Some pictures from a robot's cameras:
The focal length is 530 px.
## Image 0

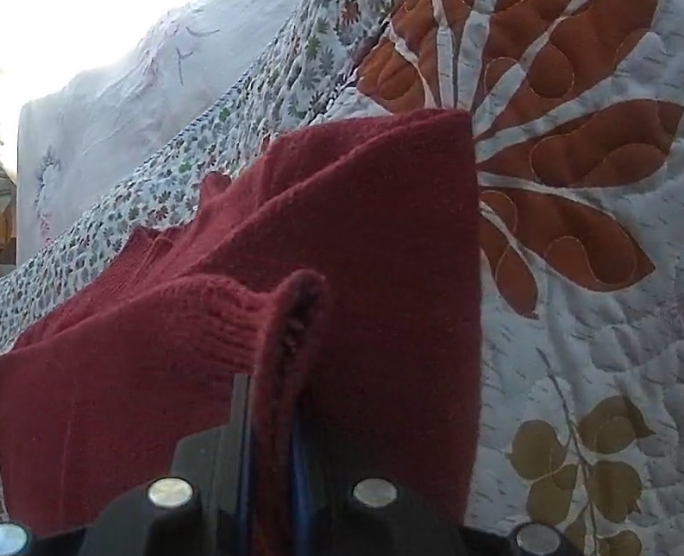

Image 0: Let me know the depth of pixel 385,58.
7.8 in
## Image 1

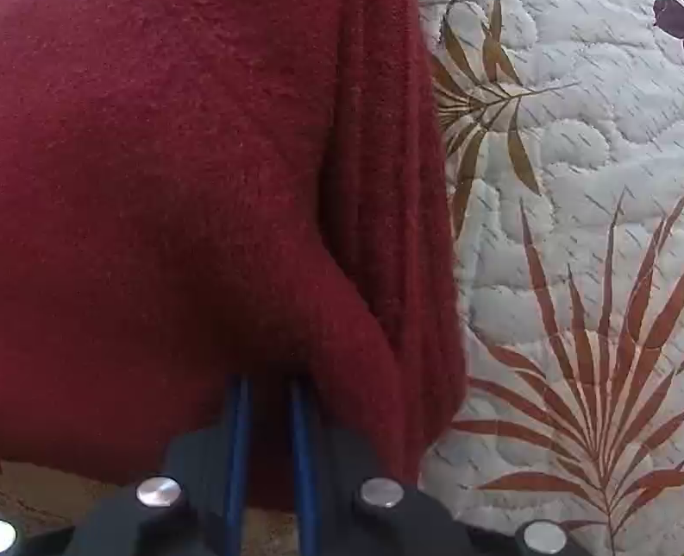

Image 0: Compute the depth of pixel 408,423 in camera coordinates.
5.0 in
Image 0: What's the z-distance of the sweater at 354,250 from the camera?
5.7 in
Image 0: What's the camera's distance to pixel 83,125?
37.7 in
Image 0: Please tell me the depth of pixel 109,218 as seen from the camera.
17.4 in
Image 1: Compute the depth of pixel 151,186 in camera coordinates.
4.5 in
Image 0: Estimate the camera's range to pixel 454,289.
5.5 in
